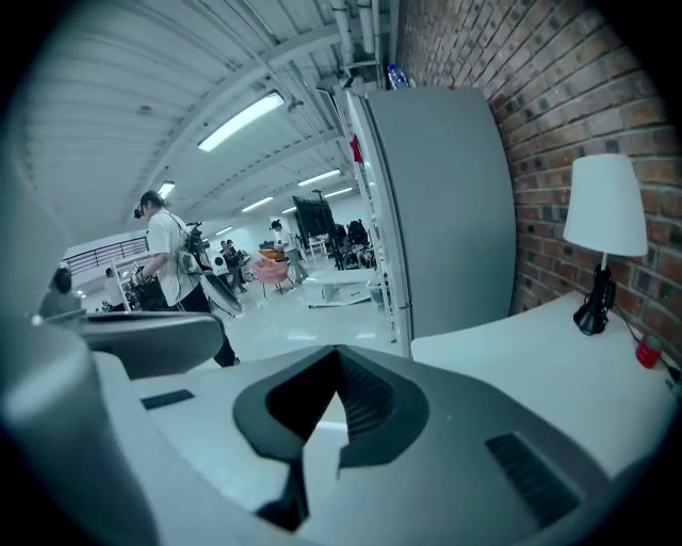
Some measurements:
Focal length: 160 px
Depth to point (423,129), please.
1.3ft.
Depth check: which is nearer the camera, point (255,323) or the tall grey cabinet at pixel (448,203)?
The tall grey cabinet at pixel (448,203).
I'd like to know the distance between the tall grey cabinet at pixel (448,203) and point (472,196).
0.3ft.
What's the distance between point (356,305) and point (201,181)?
12.8ft.
